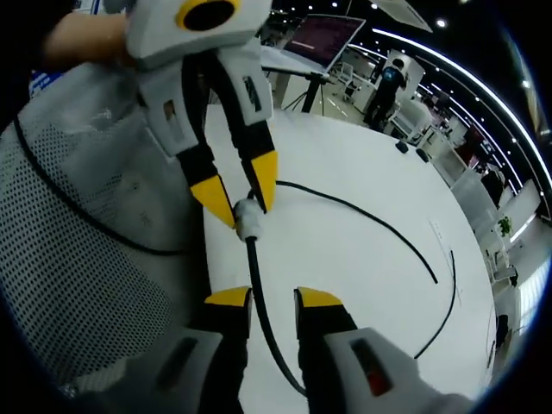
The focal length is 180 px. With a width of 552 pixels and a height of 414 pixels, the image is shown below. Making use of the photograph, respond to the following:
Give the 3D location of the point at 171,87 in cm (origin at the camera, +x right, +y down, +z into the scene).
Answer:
(-6.1, -7.1, 7.5)

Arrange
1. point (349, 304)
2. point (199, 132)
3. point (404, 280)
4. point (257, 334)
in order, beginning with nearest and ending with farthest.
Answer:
point (199, 132) < point (257, 334) < point (349, 304) < point (404, 280)

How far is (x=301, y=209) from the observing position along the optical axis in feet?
0.958

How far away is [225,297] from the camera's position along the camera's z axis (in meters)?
0.092

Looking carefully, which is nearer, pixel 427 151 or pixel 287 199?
pixel 287 199

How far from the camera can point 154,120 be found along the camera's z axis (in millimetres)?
80

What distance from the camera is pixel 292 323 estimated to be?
184 mm

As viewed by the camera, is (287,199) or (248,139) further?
(287,199)

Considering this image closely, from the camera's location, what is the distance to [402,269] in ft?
0.888

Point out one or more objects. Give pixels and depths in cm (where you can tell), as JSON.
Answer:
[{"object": "cable", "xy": [257, 293]}, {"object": "gland", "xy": [246, 216], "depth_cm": 12.9}]

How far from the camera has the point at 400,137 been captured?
230.4 centimetres

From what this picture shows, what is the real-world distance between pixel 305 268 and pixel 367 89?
447.2cm

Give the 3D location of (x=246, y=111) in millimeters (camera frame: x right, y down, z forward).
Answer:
(-20, -63, 105)

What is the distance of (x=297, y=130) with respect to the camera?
44.9cm

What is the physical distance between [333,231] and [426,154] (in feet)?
3.127

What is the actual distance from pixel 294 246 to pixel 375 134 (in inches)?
27.07

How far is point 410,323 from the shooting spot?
0.673 feet

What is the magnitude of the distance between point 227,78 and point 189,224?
0.193m
